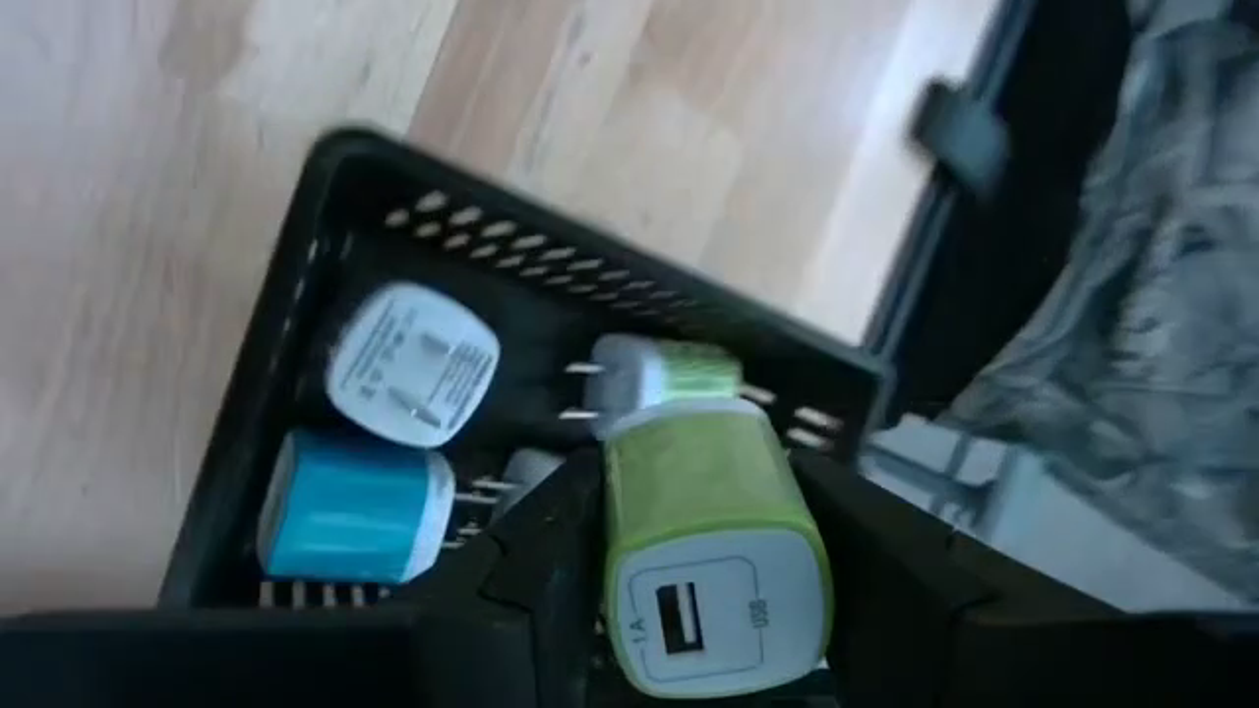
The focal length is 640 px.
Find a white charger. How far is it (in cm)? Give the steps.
Position in the image: (416, 364)
Endpoints: (343, 328), (480, 403)
Apparent size = sqrt((480 - 343)^2 + (403 - 328)^2) = 156 px
Real size ≈ 3.1 cm
Depth = focal length * real size / apparent size = 640 * 3.1 / 156 = 12.7 cm
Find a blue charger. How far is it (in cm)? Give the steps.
Position in the image: (357, 510)
Endpoints: (351, 580), (360, 437)
Apparent size = sqrt((360 - 351)^2 + (580 - 437)^2) = 143 px
Real size ≈ 3.0 cm
Depth = focal length * real size / apparent size = 640 * 3.0 / 143 = 13.4 cm
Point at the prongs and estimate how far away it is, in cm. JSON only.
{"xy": [587, 368], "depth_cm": 17.9}
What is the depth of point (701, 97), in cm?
18.8
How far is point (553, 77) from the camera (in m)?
0.163
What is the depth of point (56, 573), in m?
0.132
